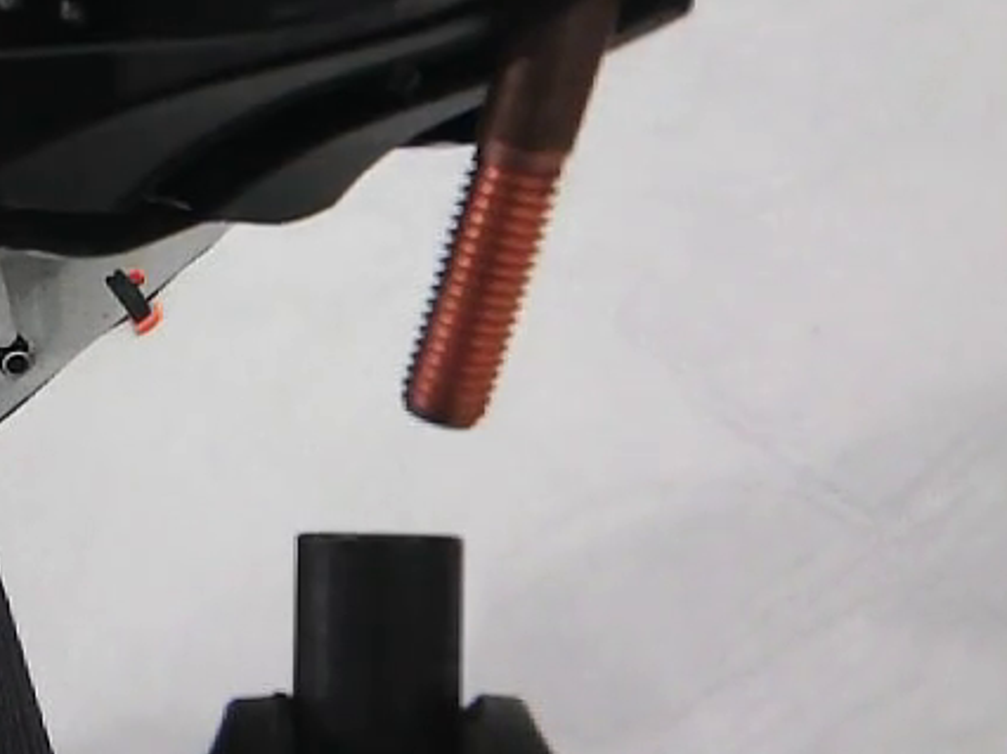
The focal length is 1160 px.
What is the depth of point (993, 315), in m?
0.412
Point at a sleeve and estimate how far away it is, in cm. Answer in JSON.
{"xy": [377, 601], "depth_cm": 11.2}
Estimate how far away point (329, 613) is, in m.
0.113
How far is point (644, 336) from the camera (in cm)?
48.2
